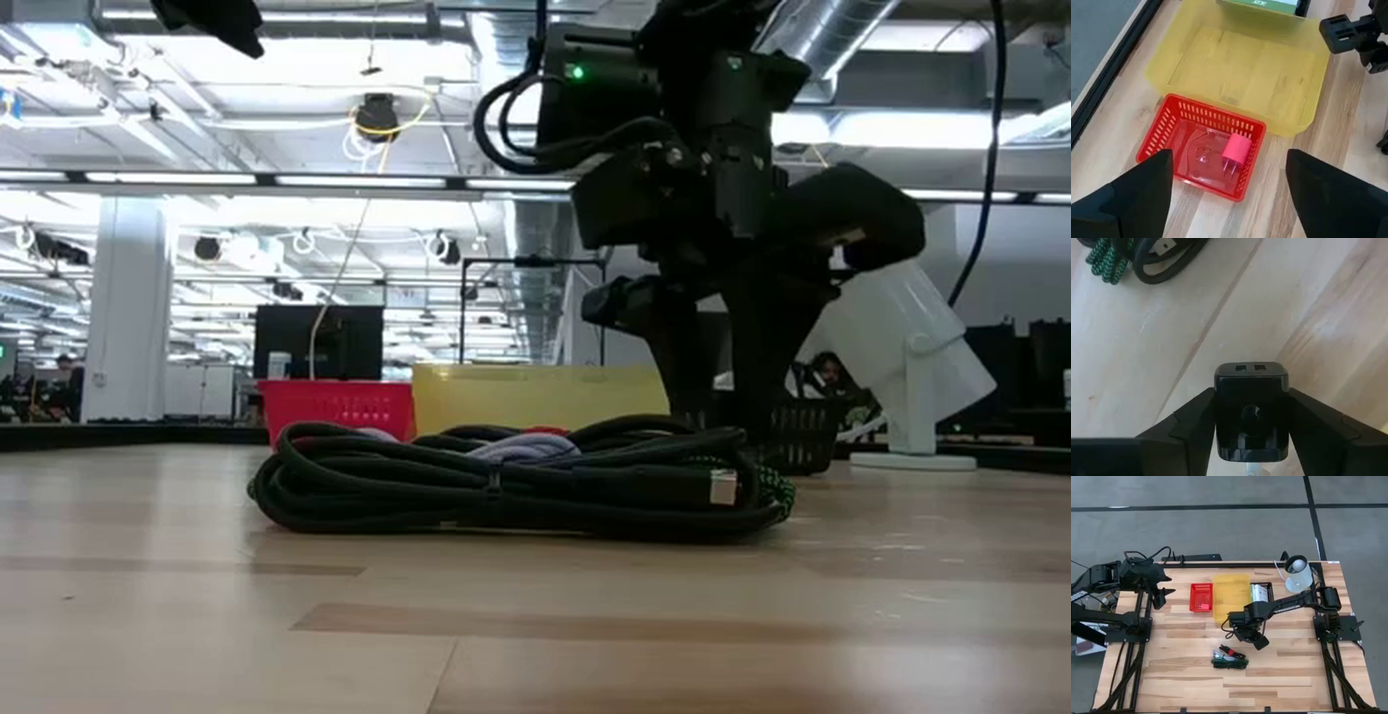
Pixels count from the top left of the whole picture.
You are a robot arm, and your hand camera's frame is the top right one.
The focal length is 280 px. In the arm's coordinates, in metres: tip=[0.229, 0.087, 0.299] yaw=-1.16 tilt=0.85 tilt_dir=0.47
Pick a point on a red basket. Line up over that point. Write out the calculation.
Red basket: pixel (1203, 146)
Where the gripper would land: (1230, 235)
Error right in the picture ≈ -0.035 m
Error up in the picture ≈ 0.128 m
Picture right, in the arm's axes = (cos(yaw), sin(yaw)) = (cos(-1.16), sin(-1.16)) = (0.399, -0.917)
Picture up, in the arm's axes = (-sin(yaw), cos(yaw)) = (0.917, 0.399)
Move = error right * picture right + error up * picture up = -0.035 * (0.399, -0.917) + 0.128 * (0.917, 0.399) = (0.103, 0.083) m
Target = tip + move = (0.229, 0.087) + (0.103, 0.083) = (0.332, 0.170) m
Distance to move = sqrt(0.103^2 + 0.083^2) = 0.132 m
Lined up already (within 0.02 m)? 0.132 >= 0.02, so no
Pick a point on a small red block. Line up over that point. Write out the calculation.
Small red block: pixel (1234, 154)
Where the gripper would land: (1230, 235)
Error right in the picture ≈ 0.010 m
Error up in the picture ≈ 0.104 m
Picture right, in the arm's axes = (cos(yaw), sin(yaw)) = (cos(-1.16), sin(-1.16)) = (0.399, -0.917)
Picture up, in the arm's axes = (-sin(yaw), cos(yaw)) = (0.917, 0.399)
Move = error right * picture right + error up * picture up = 0.010 * (0.399, -0.917) + 0.104 * (0.917, 0.399) = (0.099, 0.032) m
Target = tip + move = (0.229, 0.087) + (0.099, 0.032) = (0.328, 0.119) m
Distance to move = sqrt(0.099^2 + 0.032^2) = 0.104 m
Lined up already (within 0.02 m)? 0.104 >= 0.02, so no
